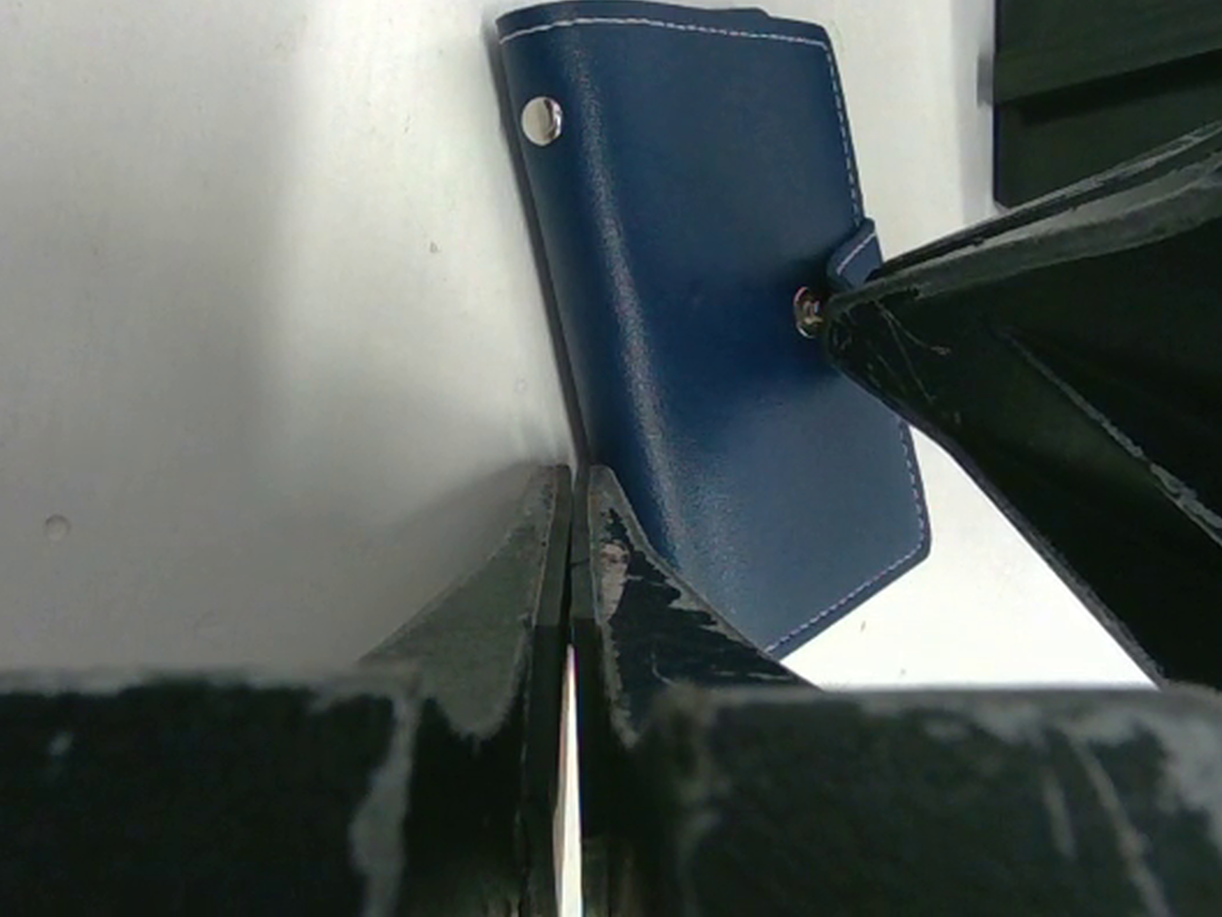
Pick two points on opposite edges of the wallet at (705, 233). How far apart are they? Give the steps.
True size ≈ 10.7 cm
Opposite edges: (656, 6), (795, 646)
Size in pixels = √((795 − 656)² + (646 − 6)²) = 655 px
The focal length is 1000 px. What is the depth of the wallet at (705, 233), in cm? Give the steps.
Depth = focal length × true size / size in pixels = 1000 × 10.7 / 655 = 16.3 cm
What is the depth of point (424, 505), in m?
0.14
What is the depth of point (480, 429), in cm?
14.5
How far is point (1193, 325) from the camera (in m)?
0.11
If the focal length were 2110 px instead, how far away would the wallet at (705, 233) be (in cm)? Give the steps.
Depth = focal length × true size / size in pixels = 2110 × 10.7 / 655 = 34.5 cm
